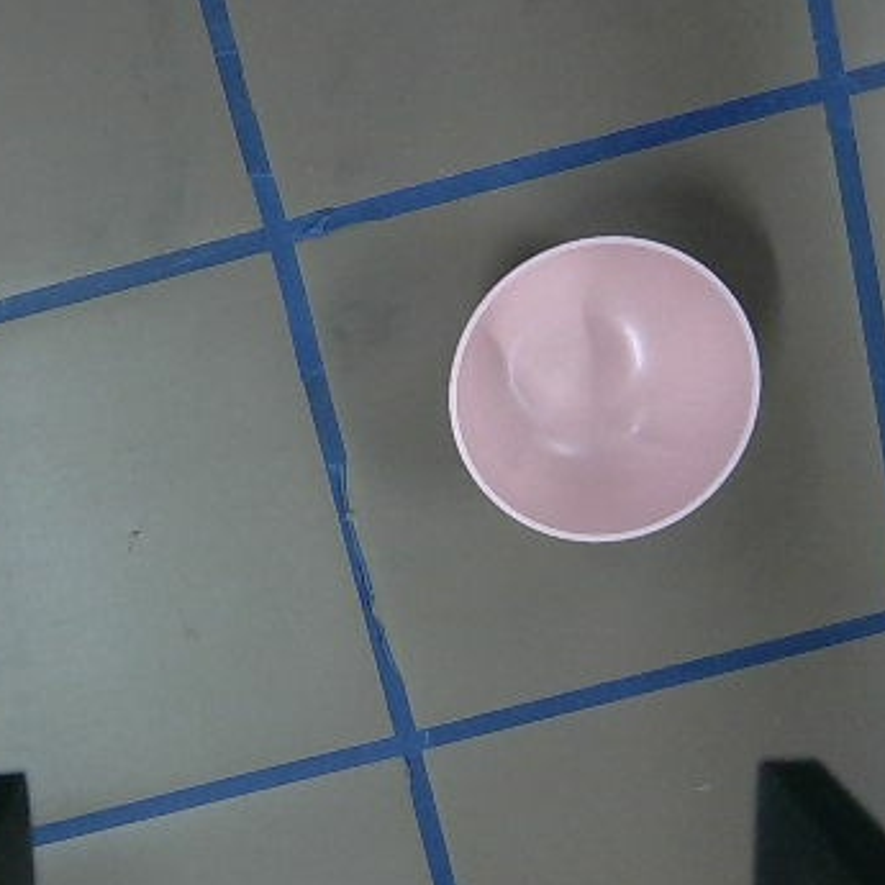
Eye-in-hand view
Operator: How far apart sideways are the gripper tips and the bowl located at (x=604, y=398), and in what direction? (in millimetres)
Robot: right: 116
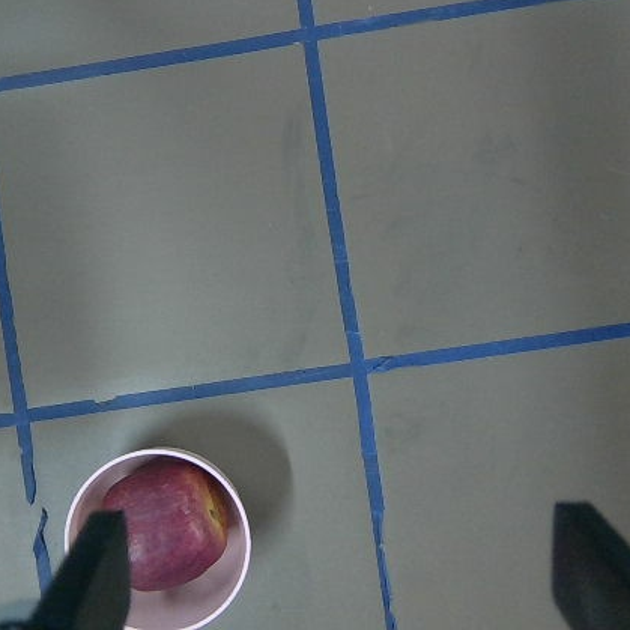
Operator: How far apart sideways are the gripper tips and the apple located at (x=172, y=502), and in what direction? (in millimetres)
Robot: left: 85
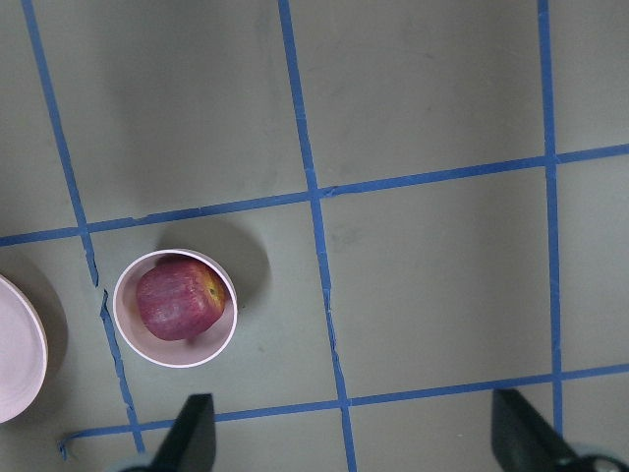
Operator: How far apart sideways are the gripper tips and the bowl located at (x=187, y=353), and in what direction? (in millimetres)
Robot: left: 148
